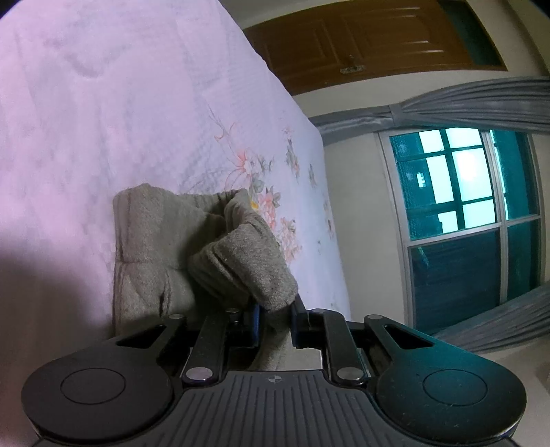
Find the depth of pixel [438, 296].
Roughly 168 centimetres
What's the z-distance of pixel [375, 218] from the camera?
Roughly 166 centimetres
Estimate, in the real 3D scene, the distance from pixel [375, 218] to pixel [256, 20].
Roughly 187 centimetres
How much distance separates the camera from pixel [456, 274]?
Roughly 162 centimetres
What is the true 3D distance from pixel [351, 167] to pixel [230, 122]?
Roughly 155 centimetres
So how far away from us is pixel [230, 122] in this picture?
Roughly 24 centimetres
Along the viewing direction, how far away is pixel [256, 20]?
Roughly 154 centimetres
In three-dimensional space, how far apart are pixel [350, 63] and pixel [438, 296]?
Roughly 186 centimetres
